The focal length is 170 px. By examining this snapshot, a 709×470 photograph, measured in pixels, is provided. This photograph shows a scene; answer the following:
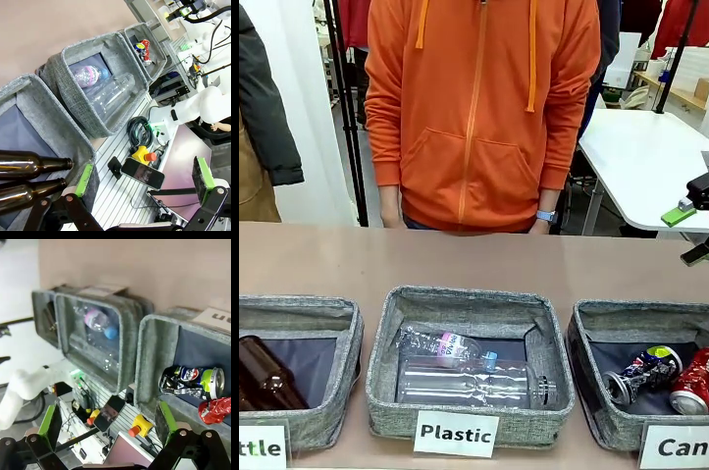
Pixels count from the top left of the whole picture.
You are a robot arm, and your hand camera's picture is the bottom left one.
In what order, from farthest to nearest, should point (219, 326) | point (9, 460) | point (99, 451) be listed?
1. point (99, 451)
2. point (219, 326)
3. point (9, 460)

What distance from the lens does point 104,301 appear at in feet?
1.15

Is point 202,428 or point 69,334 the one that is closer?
point 202,428

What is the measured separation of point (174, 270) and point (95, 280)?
0.27 metres

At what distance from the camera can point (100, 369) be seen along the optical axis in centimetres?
51.7

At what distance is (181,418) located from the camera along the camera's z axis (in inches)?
14.05

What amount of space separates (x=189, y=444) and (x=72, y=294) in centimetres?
42.5

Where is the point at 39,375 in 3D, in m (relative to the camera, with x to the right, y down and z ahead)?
(-0.384, 0.108, 0.830)

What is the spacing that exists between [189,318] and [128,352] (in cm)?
15.4

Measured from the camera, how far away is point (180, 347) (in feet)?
1.12

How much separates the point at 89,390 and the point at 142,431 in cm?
42.6

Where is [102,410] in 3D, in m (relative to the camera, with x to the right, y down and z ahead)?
(-0.052, 0.234, 0.714)

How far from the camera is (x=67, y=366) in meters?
0.91

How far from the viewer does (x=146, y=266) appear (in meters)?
0.36

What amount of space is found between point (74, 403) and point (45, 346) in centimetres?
61.7

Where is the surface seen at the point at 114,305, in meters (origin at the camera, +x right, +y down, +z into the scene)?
(-0.001, -0.096, 0.333)

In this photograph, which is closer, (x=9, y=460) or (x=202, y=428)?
(x=9, y=460)

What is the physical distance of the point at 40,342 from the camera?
1403mm

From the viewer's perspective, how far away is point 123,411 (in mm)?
818

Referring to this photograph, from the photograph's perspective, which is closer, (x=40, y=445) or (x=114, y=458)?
(x=40, y=445)

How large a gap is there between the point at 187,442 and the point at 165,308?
0.30m

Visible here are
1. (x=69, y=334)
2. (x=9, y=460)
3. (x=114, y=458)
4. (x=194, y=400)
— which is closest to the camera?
(x=9, y=460)

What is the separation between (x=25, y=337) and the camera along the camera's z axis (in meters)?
1.28
